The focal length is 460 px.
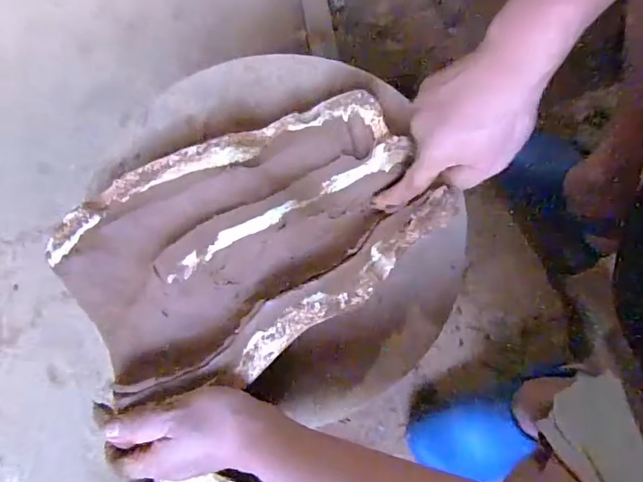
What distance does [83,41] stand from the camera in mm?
936

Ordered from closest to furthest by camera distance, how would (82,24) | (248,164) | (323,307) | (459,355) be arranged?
(323,307) < (248,164) < (459,355) < (82,24)

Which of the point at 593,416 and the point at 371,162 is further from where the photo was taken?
the point at 371,162

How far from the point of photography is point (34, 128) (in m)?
0.893

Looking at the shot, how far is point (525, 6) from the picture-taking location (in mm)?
336

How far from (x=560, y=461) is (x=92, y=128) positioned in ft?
3.067

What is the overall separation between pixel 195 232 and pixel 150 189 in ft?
0.216

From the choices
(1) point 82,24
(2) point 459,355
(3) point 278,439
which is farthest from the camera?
(1) point 82,24

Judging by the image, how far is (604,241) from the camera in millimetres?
613

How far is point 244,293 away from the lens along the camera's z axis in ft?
1.414

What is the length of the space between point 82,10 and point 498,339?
101.1cm

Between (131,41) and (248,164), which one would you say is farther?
(131,41)

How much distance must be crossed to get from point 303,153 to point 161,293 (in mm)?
189

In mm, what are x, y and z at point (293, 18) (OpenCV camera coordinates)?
(-55, -441, 910)

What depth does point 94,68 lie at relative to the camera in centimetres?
93.4

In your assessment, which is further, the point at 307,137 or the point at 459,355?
the point at 459,355

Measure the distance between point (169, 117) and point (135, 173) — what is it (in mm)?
121

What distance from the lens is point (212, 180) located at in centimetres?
43.6

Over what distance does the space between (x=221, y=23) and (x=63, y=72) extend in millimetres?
334

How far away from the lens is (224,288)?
0.422 meters

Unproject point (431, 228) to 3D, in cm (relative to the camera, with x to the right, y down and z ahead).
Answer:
(10.2, -1.2, 42.8)

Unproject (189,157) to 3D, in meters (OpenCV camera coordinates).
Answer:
(-0.126, -0.080, 0.440)

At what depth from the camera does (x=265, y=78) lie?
541 millimetres
